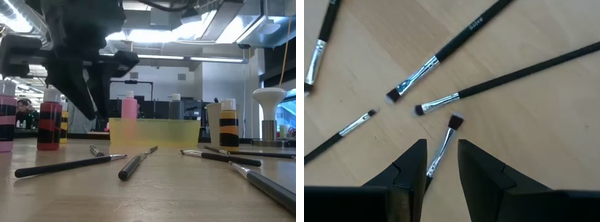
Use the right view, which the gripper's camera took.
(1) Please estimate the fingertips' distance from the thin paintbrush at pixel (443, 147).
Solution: Close to 49 millimeters.
